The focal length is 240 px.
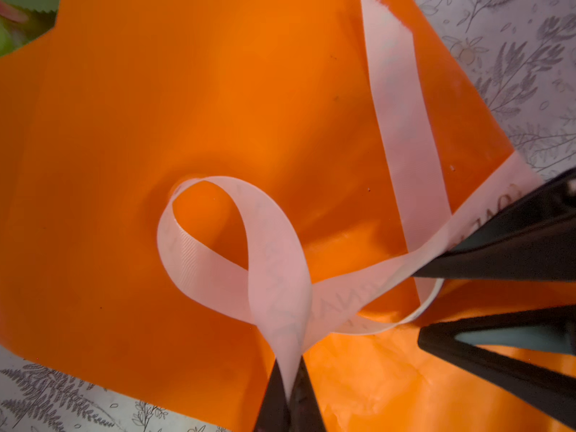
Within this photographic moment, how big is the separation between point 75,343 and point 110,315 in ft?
0.07

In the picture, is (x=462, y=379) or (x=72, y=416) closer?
(x=462, y=379)

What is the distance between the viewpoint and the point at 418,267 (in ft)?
0.35

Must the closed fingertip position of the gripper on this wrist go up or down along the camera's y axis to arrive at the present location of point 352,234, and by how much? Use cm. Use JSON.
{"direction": "up", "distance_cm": 4.5}

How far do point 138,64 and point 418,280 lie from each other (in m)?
0.17

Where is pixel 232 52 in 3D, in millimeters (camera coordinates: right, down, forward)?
(-27, -74, 121)

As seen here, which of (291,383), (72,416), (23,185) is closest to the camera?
(291,383)

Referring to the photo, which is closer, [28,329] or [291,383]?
[291,383]

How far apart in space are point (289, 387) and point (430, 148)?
4.97 inches

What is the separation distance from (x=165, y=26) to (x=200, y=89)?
28 millimetres

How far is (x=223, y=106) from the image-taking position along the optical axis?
0.396ft

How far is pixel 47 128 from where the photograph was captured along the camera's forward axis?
0.369 ft

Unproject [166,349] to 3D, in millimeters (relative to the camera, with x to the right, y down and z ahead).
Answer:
(-63, 65, 122)

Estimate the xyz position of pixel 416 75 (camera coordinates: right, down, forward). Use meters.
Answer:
(0.068, -0.069, 0.130)

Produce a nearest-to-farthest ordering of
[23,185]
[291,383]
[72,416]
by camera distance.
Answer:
[291,383]
[23,185]
[72,416]

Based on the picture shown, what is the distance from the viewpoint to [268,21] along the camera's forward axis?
0.406ft

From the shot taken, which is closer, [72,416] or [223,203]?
[223,203]

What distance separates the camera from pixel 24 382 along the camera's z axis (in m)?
0.15

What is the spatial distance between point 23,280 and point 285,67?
16.0cm

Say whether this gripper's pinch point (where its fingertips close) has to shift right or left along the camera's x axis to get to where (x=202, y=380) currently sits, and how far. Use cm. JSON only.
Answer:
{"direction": "left", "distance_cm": 4.5}

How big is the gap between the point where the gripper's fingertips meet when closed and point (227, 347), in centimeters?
4.6

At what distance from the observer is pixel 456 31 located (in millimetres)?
168

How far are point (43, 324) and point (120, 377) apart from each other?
0.04 m

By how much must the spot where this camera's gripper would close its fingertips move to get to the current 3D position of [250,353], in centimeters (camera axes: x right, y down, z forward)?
(-2.0, 1.3, 3.3)

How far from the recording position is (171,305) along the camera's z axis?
0.402 ft

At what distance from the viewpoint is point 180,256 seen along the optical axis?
0.12 metres

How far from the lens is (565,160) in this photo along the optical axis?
164 millimetres
